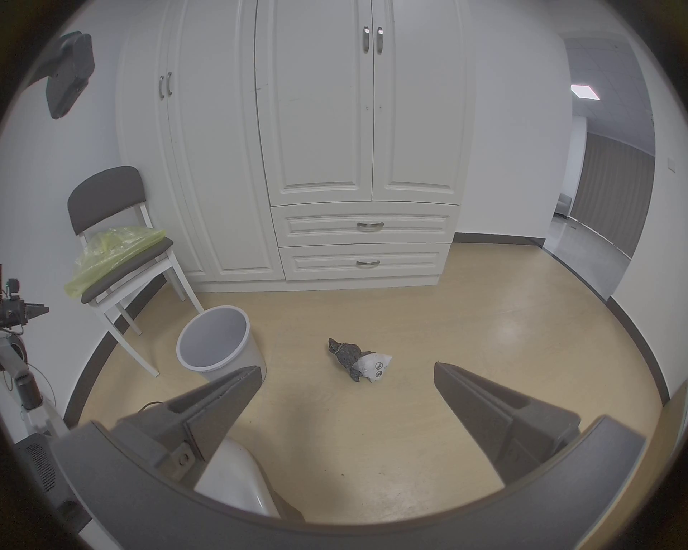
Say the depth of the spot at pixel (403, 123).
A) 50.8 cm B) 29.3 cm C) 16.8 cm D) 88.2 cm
A
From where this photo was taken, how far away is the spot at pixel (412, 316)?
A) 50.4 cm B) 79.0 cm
B
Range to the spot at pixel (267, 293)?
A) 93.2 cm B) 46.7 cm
A
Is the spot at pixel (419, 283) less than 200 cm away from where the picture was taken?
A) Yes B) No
A
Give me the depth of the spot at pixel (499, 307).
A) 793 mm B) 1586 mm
A
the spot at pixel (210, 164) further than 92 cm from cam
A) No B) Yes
A
